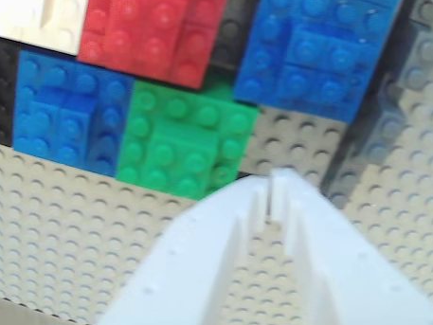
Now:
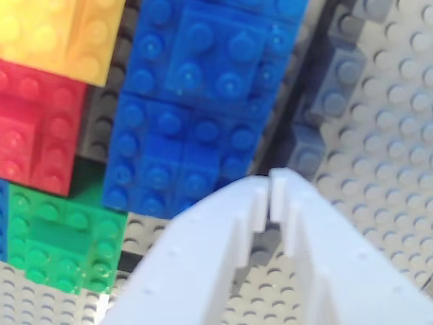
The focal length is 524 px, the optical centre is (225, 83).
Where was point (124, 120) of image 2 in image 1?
[270, 2]
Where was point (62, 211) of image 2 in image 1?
[190, 107]
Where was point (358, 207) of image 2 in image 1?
out of view
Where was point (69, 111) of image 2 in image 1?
out of view
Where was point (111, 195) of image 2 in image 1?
[245, 86]
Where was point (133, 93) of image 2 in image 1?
out of view
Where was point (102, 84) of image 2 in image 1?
out of view
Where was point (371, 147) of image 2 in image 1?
out of view
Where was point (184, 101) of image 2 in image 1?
out of view
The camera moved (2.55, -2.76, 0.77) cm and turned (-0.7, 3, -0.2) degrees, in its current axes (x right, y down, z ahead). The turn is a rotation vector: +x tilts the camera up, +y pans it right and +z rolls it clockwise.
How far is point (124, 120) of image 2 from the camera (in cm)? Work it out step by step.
In image 1: (270, 2)
Lens distortion: small
Corrected for the turn = (270, 2) rotated by (0.7, -3, 0.2) degrees = (243, -4)
Disparity in y = -4 - 120 = -124 px
Pixels from centre = -4 - 83 = -87 px
Depth = (focal length × move down - pixels from centre × move ahead) / disparity = (524 × (-2.76) - (-87) × 0.77) / (-124) = (-1446.24 - (-66.99)) / (-124) = -1379.25 / (-124) = 11.1 cm
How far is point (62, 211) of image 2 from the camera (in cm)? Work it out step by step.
In image 1: (190, 107)
Lens distortion: too large to triangulate
Estimated depth ≈ 11.9 cm
